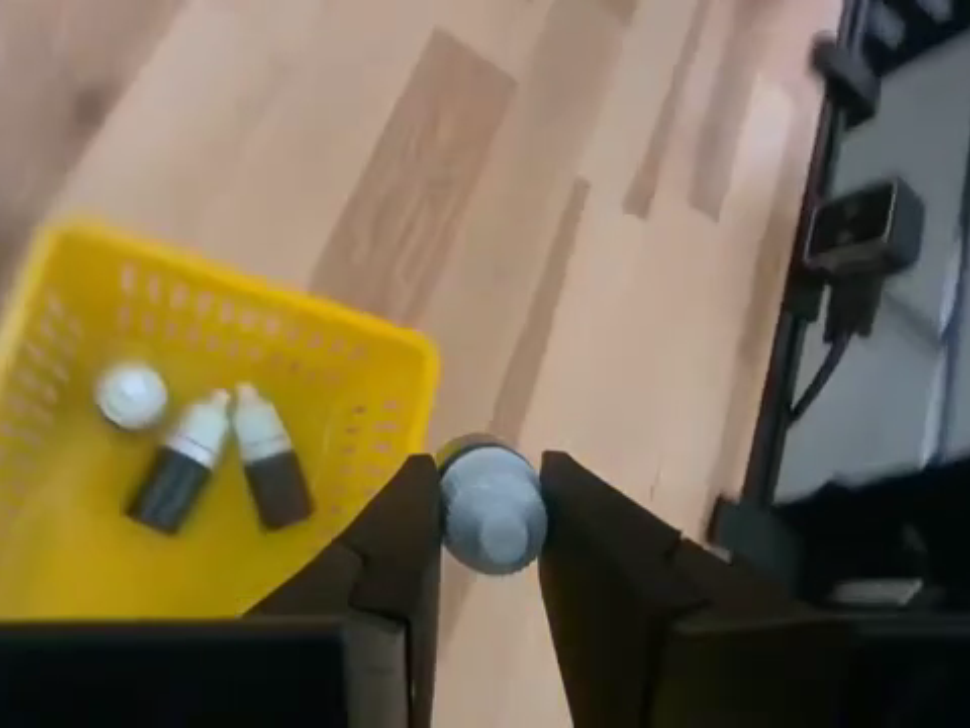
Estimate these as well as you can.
In order to be centred horizontally, the white cap seen at 130,387 would have to be shifted to the right.
the on-screen vertical direction for getting the yellow basket seen at 27,549 to the white cap seen at 130,387 is up
With the camera unmoved, the horizontal direction the yellow basket seen at 27,549 must move in to be centred is right.
